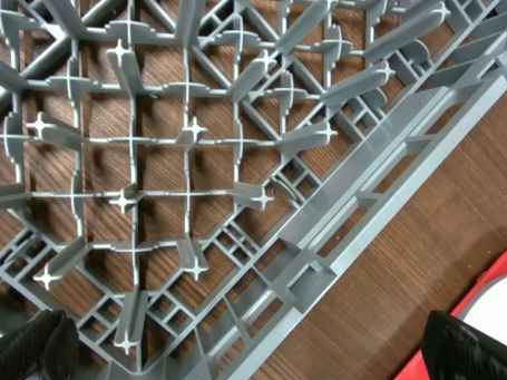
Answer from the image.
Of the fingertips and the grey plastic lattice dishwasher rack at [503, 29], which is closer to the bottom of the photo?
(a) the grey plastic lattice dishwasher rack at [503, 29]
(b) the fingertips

(b) the fingertips

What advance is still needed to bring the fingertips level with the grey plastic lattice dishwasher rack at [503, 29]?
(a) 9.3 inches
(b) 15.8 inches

(a) 9.3 inches

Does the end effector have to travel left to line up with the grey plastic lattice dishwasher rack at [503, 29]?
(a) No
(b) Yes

(a) No

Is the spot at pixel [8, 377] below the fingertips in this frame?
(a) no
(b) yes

(b) yes

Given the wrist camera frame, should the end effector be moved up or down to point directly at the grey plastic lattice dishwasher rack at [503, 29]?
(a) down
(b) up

(b) up

